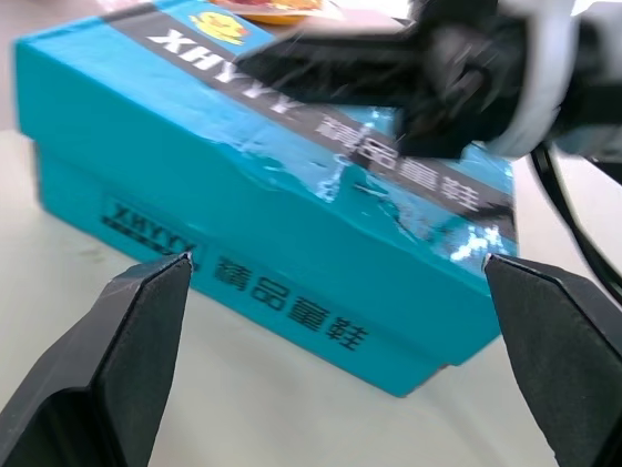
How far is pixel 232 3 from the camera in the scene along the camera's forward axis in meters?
0.478

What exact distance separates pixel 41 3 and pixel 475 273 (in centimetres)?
41.0

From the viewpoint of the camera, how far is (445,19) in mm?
160

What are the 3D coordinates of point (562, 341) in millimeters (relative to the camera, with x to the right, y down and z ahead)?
(43, 19, 75)

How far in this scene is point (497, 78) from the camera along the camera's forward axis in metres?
0.156

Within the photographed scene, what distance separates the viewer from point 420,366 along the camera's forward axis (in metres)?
0.198

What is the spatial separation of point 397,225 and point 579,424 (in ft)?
0.357

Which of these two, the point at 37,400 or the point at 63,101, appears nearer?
the point at 37,400

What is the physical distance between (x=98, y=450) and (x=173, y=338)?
1.15 inches

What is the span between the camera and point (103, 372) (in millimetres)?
59

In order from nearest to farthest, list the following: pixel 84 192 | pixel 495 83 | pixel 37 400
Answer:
pixel 37 400
pixel 495 83
pixel 84 192

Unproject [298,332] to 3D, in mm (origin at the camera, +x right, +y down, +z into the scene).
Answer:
(-6, 48, 209)

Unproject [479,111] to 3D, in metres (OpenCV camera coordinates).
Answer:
(0.063, -0.046, 0.165)

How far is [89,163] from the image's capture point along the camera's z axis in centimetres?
18.7

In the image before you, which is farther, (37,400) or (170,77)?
(170,77)

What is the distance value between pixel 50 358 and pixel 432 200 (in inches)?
6.61

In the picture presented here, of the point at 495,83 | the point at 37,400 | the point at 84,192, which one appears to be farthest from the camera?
the point at 84,192

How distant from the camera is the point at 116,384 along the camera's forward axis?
62 millimetres

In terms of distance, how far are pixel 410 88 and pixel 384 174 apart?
40mm

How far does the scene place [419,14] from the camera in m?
0.162

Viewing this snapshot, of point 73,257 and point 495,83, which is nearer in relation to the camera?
point 495,83

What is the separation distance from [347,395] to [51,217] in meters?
0.171

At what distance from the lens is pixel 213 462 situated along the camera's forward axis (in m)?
0.163
